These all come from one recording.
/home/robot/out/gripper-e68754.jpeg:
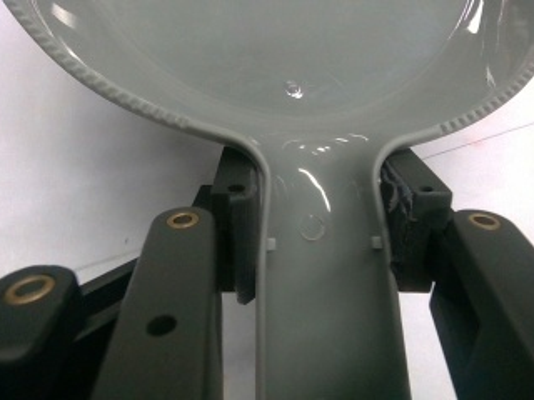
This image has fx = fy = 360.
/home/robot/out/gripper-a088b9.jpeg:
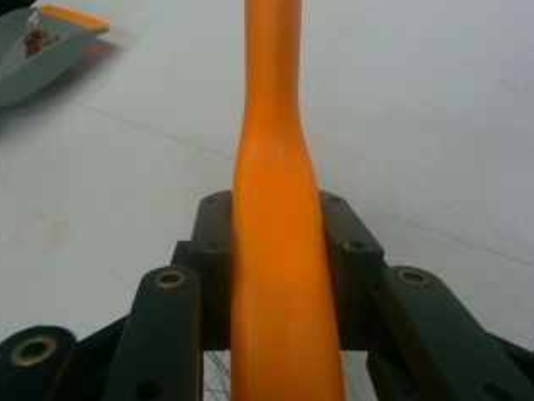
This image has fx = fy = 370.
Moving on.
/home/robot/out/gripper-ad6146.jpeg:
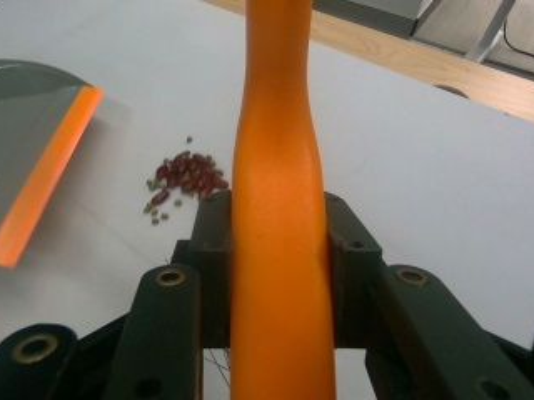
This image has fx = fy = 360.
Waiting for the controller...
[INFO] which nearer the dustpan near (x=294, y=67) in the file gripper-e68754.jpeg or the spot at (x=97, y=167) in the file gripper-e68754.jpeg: The dustpan near (x=294, y=67) in the file gripper-e68754.jpeg.
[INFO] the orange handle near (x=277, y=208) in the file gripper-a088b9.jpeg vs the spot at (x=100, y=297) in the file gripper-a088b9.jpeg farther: The spot at (x=100, y=297) in the file gripper-a088b9.jpeg.
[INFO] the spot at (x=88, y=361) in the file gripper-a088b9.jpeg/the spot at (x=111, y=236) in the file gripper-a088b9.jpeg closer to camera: The spot at (x=88, y=361) in the file gripper-a088b9.jpeg.
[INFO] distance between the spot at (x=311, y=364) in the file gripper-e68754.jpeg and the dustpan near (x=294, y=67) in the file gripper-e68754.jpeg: 8.8 centimeters.
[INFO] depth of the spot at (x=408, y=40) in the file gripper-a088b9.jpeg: 22.3 centimeters.
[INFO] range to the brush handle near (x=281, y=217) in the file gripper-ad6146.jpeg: 8.8 centimeters.
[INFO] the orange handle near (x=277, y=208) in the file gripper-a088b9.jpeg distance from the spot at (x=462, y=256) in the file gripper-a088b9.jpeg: 10.1 centimeters.
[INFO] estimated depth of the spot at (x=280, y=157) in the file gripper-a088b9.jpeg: 10.4 centimeters.
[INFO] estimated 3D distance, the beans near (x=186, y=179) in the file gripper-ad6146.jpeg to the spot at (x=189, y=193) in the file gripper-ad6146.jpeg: 1.3 centimeters.
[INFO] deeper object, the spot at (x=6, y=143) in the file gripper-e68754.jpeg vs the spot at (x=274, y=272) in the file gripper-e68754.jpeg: The spot at (x=6, y=143) in the file gripper-e68754.jpeg.
